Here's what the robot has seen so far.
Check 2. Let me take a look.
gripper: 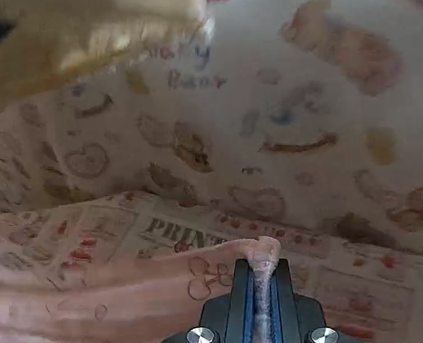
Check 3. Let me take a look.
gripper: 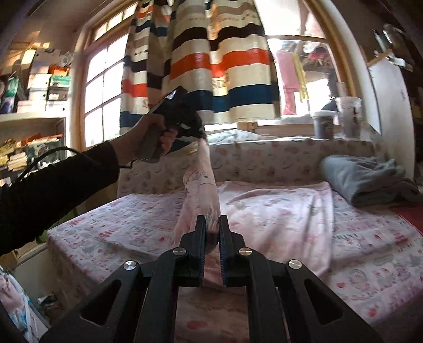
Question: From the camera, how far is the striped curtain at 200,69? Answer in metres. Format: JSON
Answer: {"estimate_m": 0.418}

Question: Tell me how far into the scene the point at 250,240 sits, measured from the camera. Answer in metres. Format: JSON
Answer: {"estimate_m": 0.209}

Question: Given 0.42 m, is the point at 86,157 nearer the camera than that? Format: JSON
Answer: {"estimate": true}

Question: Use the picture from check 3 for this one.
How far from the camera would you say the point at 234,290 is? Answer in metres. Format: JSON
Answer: {"estimate_m": 0.143}

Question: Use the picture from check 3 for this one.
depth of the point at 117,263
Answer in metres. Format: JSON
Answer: {"estimate_m": 0.186}

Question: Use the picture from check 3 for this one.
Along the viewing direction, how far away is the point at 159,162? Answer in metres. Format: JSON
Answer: {"estimate_m": 0.647}

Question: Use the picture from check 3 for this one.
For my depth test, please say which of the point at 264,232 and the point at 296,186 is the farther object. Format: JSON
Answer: {"estimate": "point at 296,186"}

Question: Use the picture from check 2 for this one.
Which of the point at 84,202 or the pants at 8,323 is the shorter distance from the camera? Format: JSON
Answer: {"estimate": "pants at 8,323"}

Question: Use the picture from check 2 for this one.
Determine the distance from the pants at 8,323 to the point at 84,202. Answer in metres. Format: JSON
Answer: {"estimate_m": 0.115}

